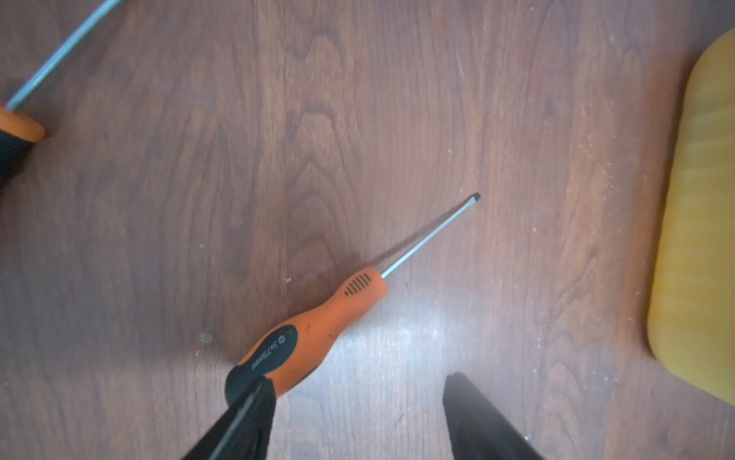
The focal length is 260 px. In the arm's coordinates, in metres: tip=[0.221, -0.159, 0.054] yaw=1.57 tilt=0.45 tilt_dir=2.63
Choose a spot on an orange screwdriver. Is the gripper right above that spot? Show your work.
Orange screwdriver: at (287, 355)
Spot straight below the gripper: (342, 330)
Offset right in the image ≈ -0.028 m
Offset up in the image ≈ 0.003 m
Image right, in the arm's axes = (cos(yaw), sin(yaw)) = (cos(1.57), sin(1.57)) = (0.001, 1.000)
Image up, in the arm's axes = (-sin(yaw), cos(yaw)) = (-1.000, 0.001)
Move = offset right × image right + offset up × image up = -0.028 × (0.001, 1.000) + 0.003 × (-1.000, 0.001) = (-0.003, -0.028) m
New position = tip + move = (0.221, -0.159) + (-0.003, -0.028) = (0.218, -0.187) m
Distance to move = √((-0.003)² + (-0.028)²) = 0.028 m
Lined up (within 0.02 m)? 0.028 ≥ 0.02, so no
